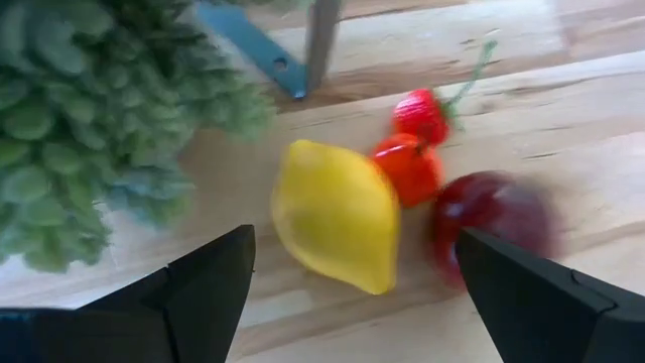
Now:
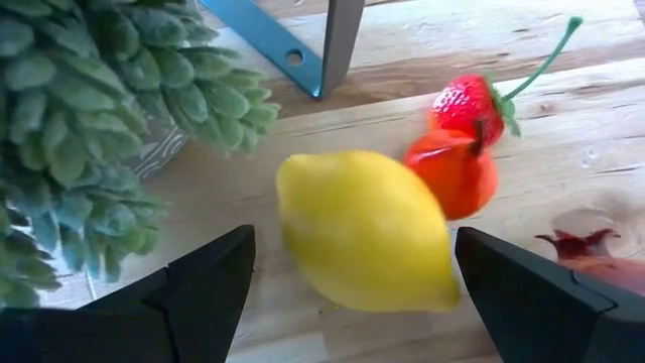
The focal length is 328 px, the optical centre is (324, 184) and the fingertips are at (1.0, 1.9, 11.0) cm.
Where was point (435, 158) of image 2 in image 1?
[394, 155]
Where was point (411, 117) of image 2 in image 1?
[377, 114]
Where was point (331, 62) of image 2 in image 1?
[310, 71]
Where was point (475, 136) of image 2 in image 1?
[424, 138]
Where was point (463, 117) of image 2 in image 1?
[414, 123]
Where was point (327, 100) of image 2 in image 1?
[307, 100]
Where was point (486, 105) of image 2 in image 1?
[432, 113]
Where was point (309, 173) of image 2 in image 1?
[299, 166]
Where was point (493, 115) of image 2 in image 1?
[439, 119]
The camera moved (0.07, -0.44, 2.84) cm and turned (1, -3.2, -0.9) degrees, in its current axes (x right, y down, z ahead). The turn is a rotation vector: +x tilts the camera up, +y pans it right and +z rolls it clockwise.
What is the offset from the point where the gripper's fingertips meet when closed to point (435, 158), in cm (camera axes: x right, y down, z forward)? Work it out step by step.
Same point in image 1: (394, 155)
Lens distortion: small
Corrected for the turn = (394, 155) rotated by (-1, 3.2, 0.9) degrees = (414, 162)
Shift in x = 414 - 435 = -21 px
Pixels from centre = 414 - 324 = 90 px
Depth = (focal length · move right - pixels from centre · move ahead) / shift = (328 · 0.07 - 90 · 2.84) / (-21) = (22.96 - 255.6) / (-21) = -232.64 / (-21) = 11.1 cm
Right of the camera = (x - centre x) · depth / focal length = (435 - 324) · 11.1 / 328 = 3.8 cm
Down from the camera = (y - centre y) · depth / focal length = (158 - 184) · 11.1 / 328 = -0.9 cm
From the fingertips = (right, down, depth) - fingertips = (3.8, -0.9, 11.1) - (1.0, 1.9, 11.0) = (2.8, -2.8, 0.1) cm
Would closing now pinch that exact spot? no
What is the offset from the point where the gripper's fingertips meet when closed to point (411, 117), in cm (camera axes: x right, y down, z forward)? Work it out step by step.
Same point in image 1: (377, 114)
Lens distortion: small
Corrected for the turn = (377, 114) rotated by (-1, 3.2, 0.9) degrees = (397, 120)
Shift in x = 397 - 411 = -14 px
Pixels from centre = 397 - 324 = 73 px
Depth = (focal length · move right - pixels from centre · move ahead) / shift = (328 · 0.07 - 73 · 2.84) / (-14) = (22.96 - 207.32) / (-14) = -184.36 / (-14) = 13.2 cm
Right of the camera = (x - centre x) · depth / focal length = (411 - 324) · 13.2 / 328 = 3.5 cm
Down from the camera = (y - centre y) · depth / focal length = (117 - 184) · 13.2 / 328 = -2.7 cm
From the fingertips = (right, down, depth) - fingertips = (3.5, -2.7, 13.2) - (1.0, 1.9, 11.0) = (2.5, -4.6, 2.2) cm
Would closing now pinch that exact spot? no
